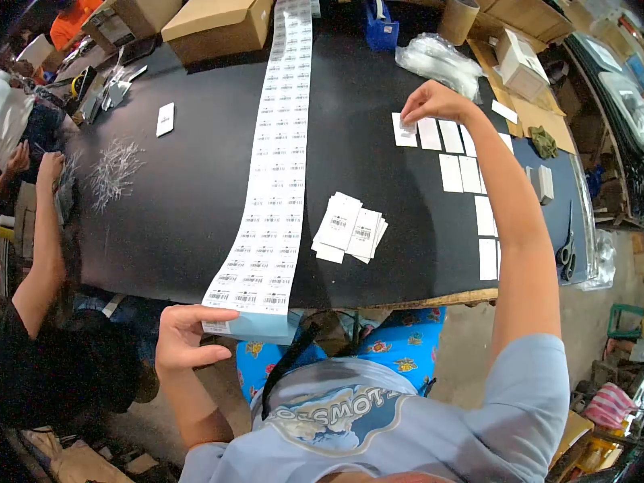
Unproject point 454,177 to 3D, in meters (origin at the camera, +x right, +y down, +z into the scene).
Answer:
(0.238, -0.115, 0.389)

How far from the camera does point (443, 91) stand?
0.964ft

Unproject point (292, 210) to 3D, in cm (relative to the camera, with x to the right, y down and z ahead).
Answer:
(-4.5, -4.7, 37.6)

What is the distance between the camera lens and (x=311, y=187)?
393 millimetres

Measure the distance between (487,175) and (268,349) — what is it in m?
0.489

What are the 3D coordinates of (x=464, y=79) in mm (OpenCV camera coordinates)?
(300, -347, 376)

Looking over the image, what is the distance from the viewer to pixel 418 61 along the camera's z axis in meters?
0.397

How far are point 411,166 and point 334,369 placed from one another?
0.379m

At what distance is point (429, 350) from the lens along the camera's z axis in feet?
1.517

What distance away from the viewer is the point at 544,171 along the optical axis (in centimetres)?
35.2

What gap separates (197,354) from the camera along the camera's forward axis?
21.2 cm

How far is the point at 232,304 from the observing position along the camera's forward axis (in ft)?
0.789

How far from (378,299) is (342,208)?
15.3 centimetres

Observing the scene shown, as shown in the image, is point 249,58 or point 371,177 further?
point 249,58

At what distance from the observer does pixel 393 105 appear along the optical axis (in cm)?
40.8

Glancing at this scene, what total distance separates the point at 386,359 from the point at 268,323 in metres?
0.307

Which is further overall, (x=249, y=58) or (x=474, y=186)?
(x=249, y=58)

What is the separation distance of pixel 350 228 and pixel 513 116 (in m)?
0.485

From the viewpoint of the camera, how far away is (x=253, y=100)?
42.1cm

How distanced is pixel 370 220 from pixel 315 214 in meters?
0.086
